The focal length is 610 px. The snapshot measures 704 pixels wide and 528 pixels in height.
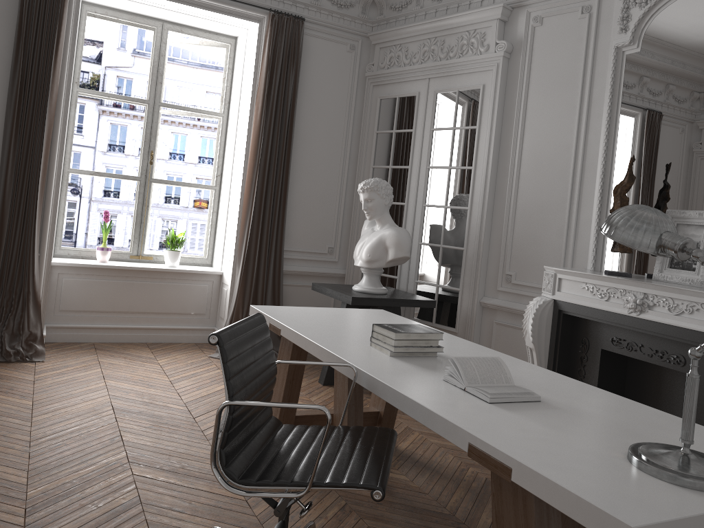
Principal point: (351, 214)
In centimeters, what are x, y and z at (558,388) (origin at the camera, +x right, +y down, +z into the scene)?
(80, 67, 234)

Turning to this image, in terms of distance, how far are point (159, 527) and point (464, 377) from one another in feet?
4.52

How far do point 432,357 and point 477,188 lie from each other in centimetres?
249

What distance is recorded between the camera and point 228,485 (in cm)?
178

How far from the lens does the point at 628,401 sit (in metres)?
2.25

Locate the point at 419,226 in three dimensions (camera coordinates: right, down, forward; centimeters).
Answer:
(59, 10, 530)

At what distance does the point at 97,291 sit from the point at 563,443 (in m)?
4.62

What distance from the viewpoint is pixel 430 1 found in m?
5.50

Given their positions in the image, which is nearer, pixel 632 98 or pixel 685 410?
pixel 685 410

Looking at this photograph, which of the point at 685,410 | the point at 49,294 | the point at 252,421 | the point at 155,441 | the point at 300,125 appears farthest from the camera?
the point at 300,125

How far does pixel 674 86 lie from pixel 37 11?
14.9 feet

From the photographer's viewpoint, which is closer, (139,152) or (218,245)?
(218,245)

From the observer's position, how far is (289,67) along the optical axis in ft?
18.3

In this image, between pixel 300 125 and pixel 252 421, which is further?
pixel 300 125

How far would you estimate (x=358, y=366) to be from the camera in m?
2.35

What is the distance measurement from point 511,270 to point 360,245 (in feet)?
3.90

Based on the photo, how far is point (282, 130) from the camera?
5.56 meters

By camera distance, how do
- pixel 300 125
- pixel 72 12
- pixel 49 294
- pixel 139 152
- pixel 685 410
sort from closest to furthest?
pixel 685 410 < pixel 72 12 < pixel 49 294 < pixel 300 125 < pixel 139 152

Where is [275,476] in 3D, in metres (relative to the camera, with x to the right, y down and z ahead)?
(-0.23, 0.79, 1.83)

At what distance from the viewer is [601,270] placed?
4073 millimetres

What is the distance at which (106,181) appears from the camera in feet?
27.3

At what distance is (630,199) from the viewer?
12.9 feet

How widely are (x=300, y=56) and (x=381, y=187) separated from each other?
1.67 m
